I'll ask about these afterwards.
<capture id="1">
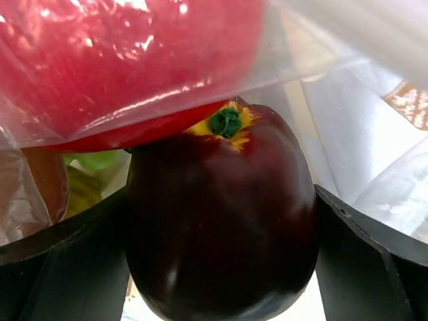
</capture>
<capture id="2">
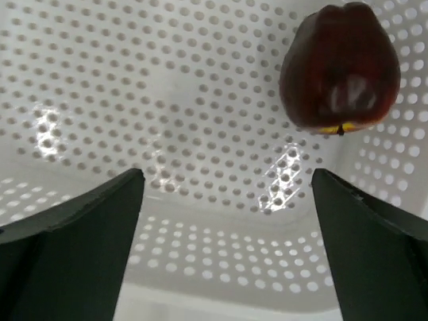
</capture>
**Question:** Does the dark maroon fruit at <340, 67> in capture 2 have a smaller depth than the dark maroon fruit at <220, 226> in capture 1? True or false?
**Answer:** False.

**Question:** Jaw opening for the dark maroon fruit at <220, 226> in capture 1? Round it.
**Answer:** 7 centimeters.

